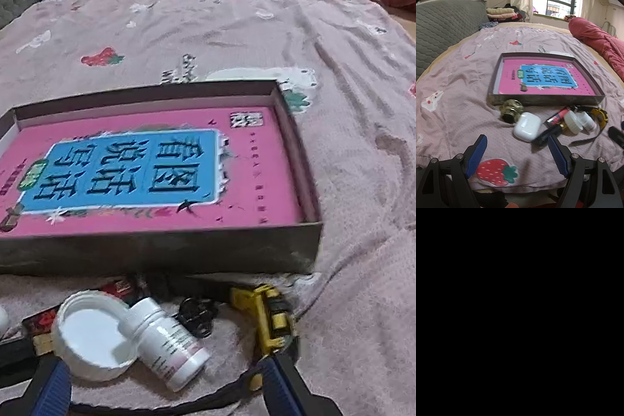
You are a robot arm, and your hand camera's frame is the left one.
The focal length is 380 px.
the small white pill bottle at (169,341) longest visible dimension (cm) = 5
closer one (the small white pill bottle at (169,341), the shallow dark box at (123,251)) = small white pill bottle
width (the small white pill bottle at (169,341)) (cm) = 3
